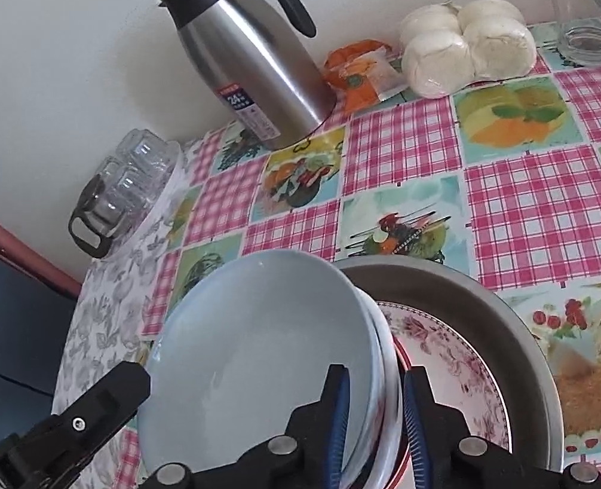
From this vantage point, how far off is the round steel basin @ (521, 336)? Use a full sentence. -> In this image, the depth of the round steel basin @ (521, 336) is roughly 6.1 inches.
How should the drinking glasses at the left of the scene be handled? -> They should be grasped gently and set down softly, as glass may chip or break.
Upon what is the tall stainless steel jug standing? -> On the patterned tablecloth
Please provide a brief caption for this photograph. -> A robotic gripper above kitchenware on a table
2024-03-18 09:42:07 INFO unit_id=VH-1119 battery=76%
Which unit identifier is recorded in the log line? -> The recorded unit identifier is VH-1119.
